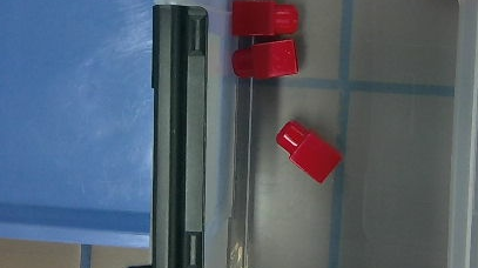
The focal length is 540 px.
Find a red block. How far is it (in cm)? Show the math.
Pixel: (312, 154)
Edge pixels: (281, 129), (332, 170)
Apparent size = √((332 − 281)² + (170 − 129)²) = 65 px
Physical size ≈ 5.8 cm
Depth = focal length × physical size ÷ apparent size = 540 × 5.8 ÷ 65 = 48.2 cm
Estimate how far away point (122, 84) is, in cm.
51.6
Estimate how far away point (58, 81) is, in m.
0.519
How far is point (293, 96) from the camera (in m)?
0.510
